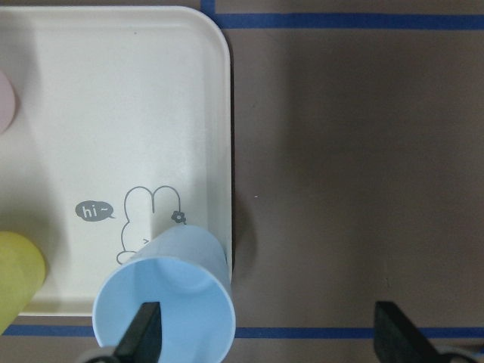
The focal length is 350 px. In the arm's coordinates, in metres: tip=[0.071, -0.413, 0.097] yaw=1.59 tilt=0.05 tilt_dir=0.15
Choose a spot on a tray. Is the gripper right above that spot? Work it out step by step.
Tray: pixel (115, 145)
Going straight down, the gripper lands at: (260, 234)
Offset right in the picture ≈ -0.104 m
Offset up in the picture ≈ 0.071 m
Picture right, in the arm's axes = (cos(yaw), sin(yaw)) = (cos(1.59), sin(1.59)) = (-0.019, 1.000)
Picture up, in the arm's axes = (-sin(yaw), cos(yaw)) = (-1.000, -0.019)
Move = offset right · picture right + offset up · picture up = -0.104 · (-0.019, 1.000) + 0.071 · (-1.000, -0.019) = (-0.069, -0.105) m
Goal = tip + move = (0.071, -0.413) + (-0.069, -0.105) = (0.002, -0.518) m
Distance to move = √((-0.069)² + (-0.105)²) = 0.126 m
Lined up (within 0.02 m)? 0.126 ≥ 0.02, so no
